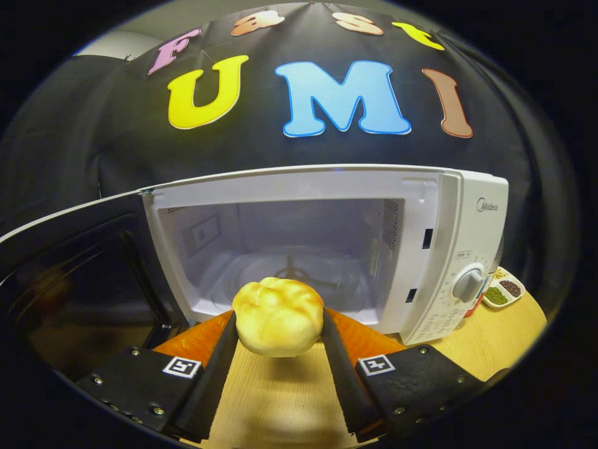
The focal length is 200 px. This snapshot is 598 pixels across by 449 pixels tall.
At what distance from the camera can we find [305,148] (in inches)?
18.75

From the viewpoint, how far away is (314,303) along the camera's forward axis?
0.428ft

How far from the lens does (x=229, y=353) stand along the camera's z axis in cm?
9.0

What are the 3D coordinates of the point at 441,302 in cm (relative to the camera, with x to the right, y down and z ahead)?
(14.4, 8.5, 15.0)

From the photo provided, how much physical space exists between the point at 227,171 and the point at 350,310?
48.5 centimetres

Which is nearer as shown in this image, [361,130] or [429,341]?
[429,341]

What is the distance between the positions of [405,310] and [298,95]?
563mm

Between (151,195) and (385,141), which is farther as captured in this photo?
(385,141)

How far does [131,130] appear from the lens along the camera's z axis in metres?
0.487

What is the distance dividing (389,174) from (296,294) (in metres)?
0.124

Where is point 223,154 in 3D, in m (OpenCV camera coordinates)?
(-0.201, -0.224, 0.504)

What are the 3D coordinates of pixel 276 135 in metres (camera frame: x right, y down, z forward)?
(-0.052, -0.261, 0.474)

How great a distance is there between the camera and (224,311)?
0.767 feet

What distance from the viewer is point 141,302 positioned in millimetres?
150

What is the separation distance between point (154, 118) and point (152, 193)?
0.602 m

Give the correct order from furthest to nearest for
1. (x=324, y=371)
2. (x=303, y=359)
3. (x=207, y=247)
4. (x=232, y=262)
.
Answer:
(x=232, y=262) > (x=207, y=247) > (x=303, y=359) > (x=324, y=371)

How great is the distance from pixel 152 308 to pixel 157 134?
2.106ft

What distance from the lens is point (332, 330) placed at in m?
0.105

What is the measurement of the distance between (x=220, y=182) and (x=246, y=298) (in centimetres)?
11.0

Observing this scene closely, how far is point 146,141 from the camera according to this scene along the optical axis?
0.502m

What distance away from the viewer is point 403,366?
0.054 meters

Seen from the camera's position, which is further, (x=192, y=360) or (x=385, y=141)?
(x=385, y=141)

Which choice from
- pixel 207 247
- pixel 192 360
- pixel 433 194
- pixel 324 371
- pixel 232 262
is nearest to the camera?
pixel 192 360
